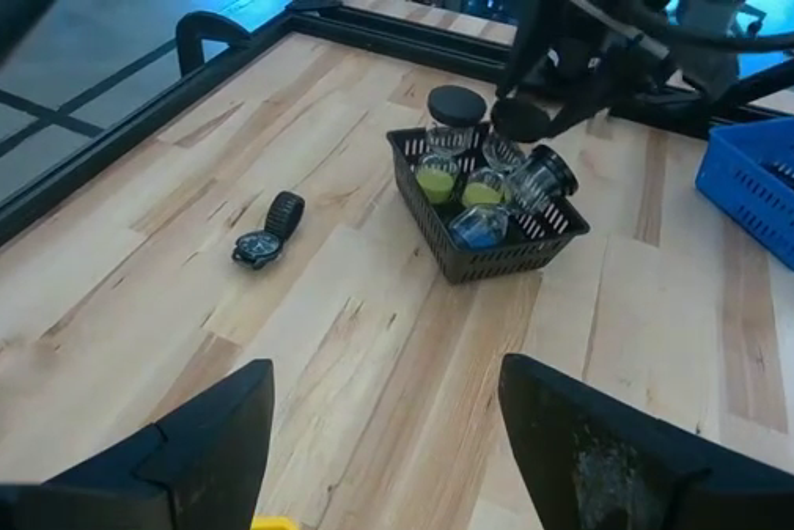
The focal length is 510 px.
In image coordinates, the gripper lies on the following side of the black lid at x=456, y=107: left.
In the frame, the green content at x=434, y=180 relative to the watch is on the right.
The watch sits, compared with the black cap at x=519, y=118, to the left in the photo.
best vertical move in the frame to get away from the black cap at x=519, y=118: down
